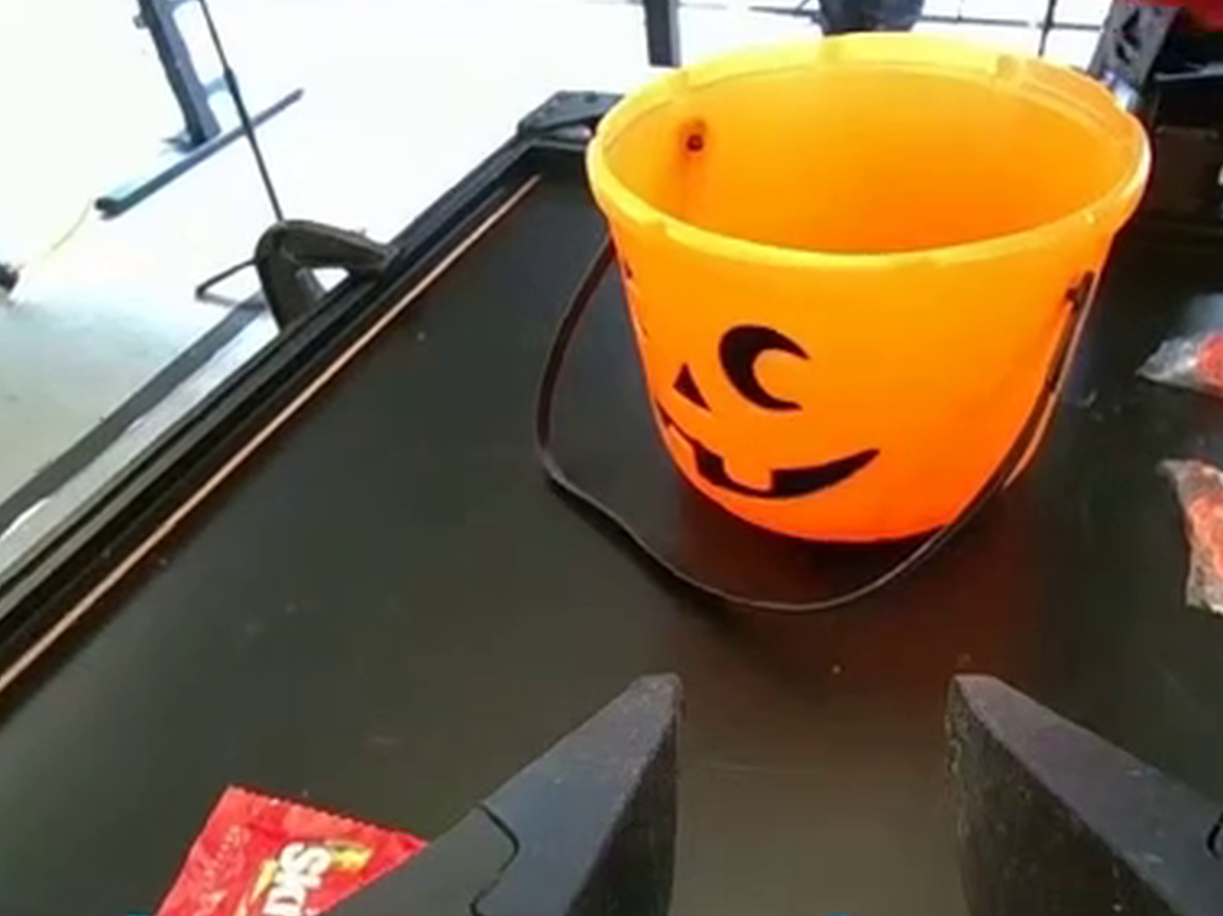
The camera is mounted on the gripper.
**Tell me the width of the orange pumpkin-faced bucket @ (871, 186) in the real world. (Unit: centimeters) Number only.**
15.6

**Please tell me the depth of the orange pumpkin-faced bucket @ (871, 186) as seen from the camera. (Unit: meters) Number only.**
0.422

